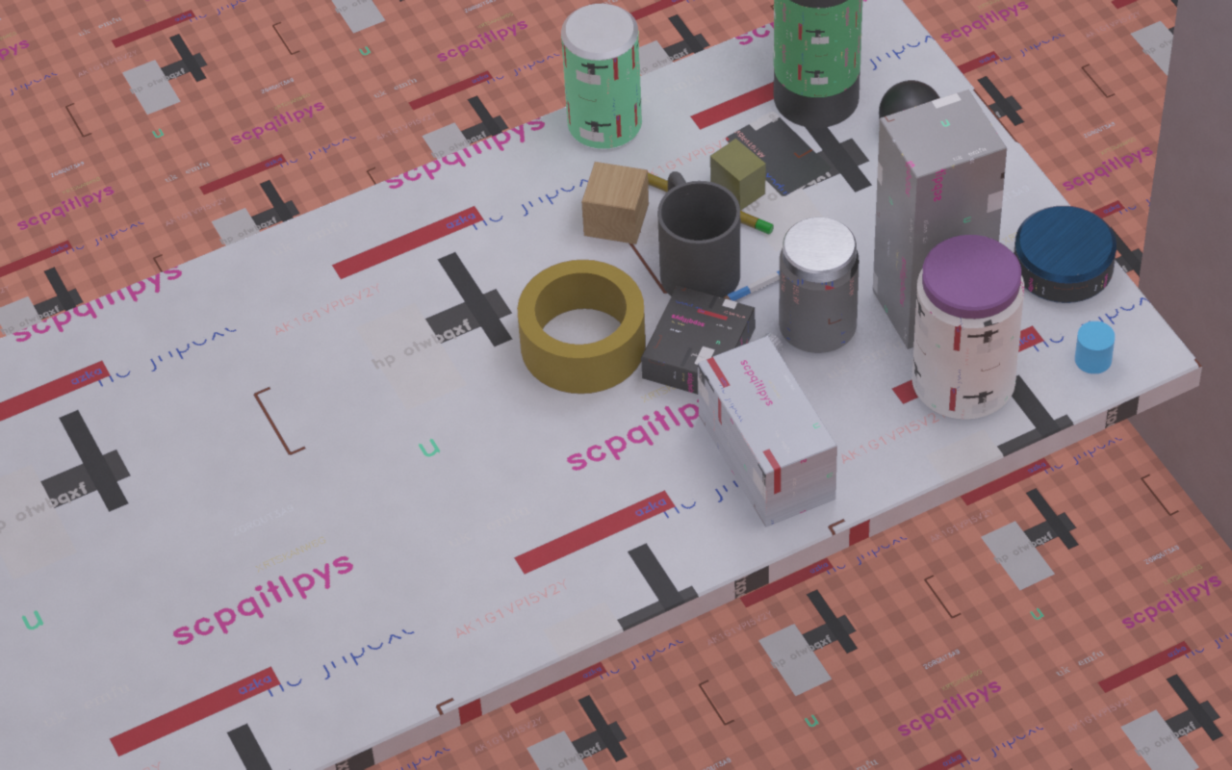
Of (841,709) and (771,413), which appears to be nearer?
(771,413)

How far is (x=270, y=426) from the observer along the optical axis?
2729 mm

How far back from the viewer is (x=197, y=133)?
414.0 centimetres

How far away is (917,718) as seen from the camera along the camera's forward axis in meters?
3.578

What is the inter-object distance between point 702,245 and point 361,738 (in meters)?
0.506

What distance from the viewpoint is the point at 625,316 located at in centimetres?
272.6

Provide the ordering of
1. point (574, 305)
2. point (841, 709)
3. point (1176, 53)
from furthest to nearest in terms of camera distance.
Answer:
point (841, 709) > point (1176, 53) > point (574, 305)

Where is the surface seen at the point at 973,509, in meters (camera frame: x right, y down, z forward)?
(0.404, 0.141, 3.745)

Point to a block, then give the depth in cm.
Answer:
(615,202), 280.4 cm

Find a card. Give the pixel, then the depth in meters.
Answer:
(782, 153), 2.892 meters

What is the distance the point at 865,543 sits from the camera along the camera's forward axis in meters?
3.722

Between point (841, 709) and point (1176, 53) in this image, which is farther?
point (841, 709)

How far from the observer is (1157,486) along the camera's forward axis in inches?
147.86

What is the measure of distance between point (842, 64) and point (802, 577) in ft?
3.199

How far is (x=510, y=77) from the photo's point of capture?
13.713 ft

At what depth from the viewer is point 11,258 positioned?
4025 mm

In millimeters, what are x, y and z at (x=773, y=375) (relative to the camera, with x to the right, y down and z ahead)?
(126, -7, 2650)

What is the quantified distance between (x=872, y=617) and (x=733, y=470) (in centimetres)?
102.0

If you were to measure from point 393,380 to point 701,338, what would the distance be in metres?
0.259
